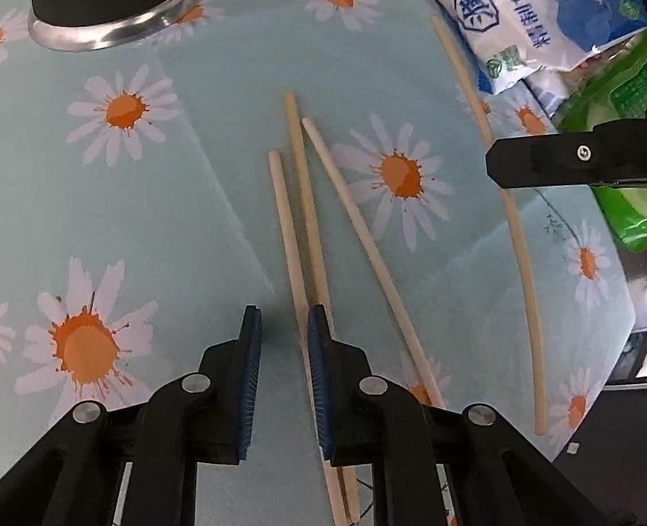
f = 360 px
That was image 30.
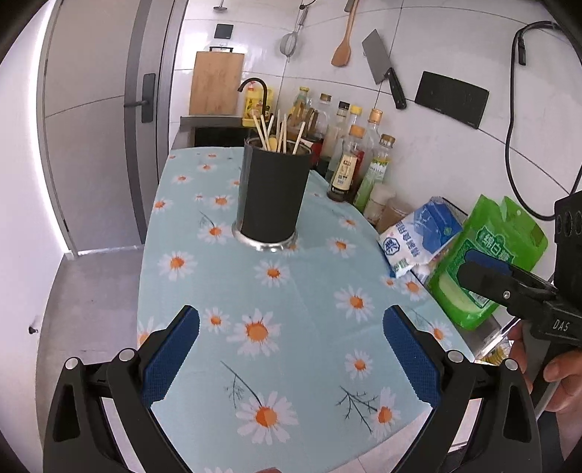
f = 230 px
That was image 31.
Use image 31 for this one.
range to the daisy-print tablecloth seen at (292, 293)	32 centimetres.
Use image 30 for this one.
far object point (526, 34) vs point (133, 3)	Point (526, 34).
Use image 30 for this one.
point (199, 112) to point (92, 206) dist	6 centimetres.
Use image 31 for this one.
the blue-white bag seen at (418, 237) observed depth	40 centimetres.
